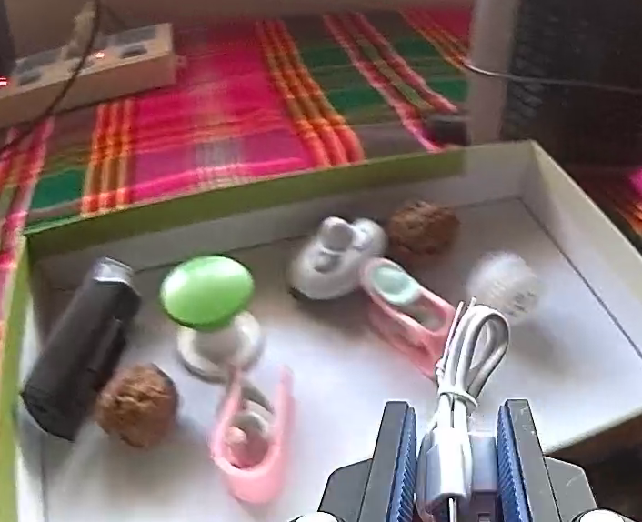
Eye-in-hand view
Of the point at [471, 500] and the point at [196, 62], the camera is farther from the point at [196, 62].
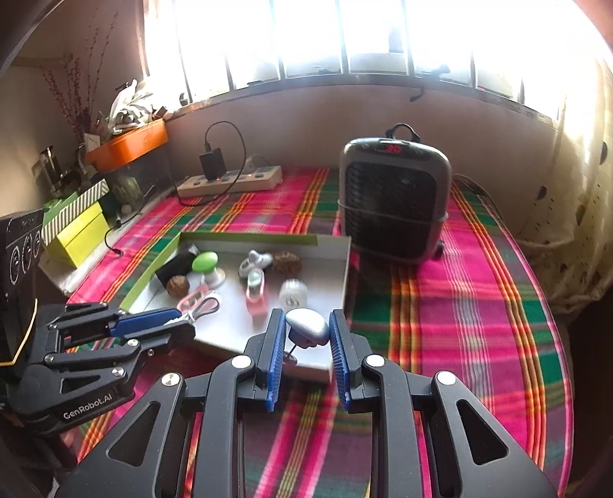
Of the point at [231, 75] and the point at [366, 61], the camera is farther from the point at [231, 75].
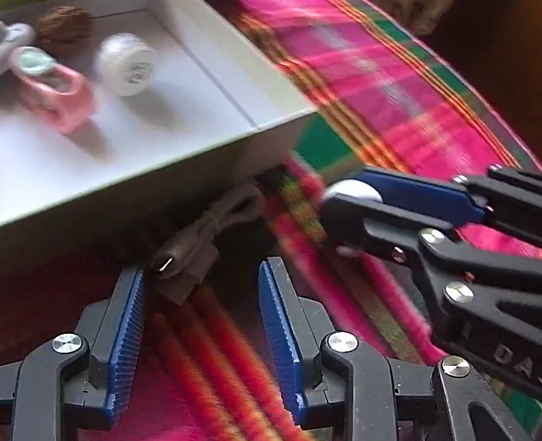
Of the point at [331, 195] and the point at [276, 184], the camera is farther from the point at [276, 184].
